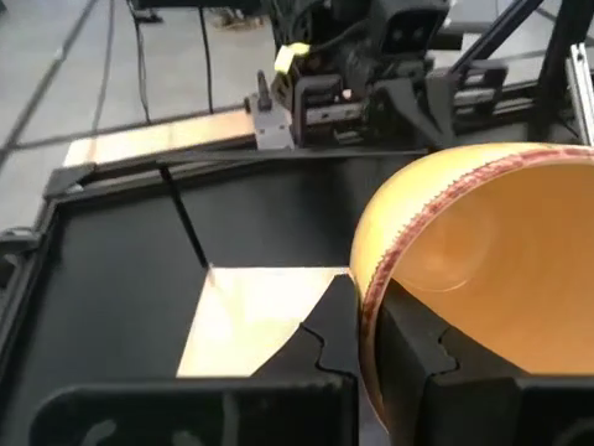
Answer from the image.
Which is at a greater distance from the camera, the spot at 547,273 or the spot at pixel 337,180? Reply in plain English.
The spot at pixel 337,180 sits farther back.

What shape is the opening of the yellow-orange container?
The opening is round.

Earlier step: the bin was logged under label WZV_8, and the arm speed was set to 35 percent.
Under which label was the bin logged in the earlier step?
WZV_8

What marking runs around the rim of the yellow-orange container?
A reddish-brown band

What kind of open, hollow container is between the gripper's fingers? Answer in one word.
Cup

